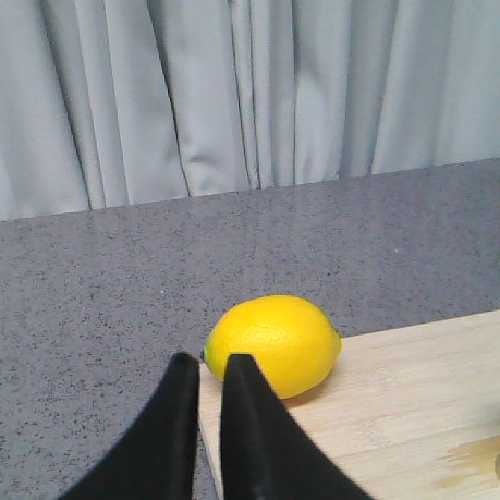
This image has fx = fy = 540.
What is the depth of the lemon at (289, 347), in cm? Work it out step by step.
True size: about 8.1 cm
Opposite edges: (215, 326), (336, 361)
Apparent size = sqrt((336 - 215)^2 + (361 - 326)^2) = 126 px
Distance = focal length * true size / apparent size = 540 * 8.1 / 126 = 34.7 cm
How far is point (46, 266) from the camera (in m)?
0.553
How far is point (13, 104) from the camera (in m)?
0.582
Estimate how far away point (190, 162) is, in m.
0.675
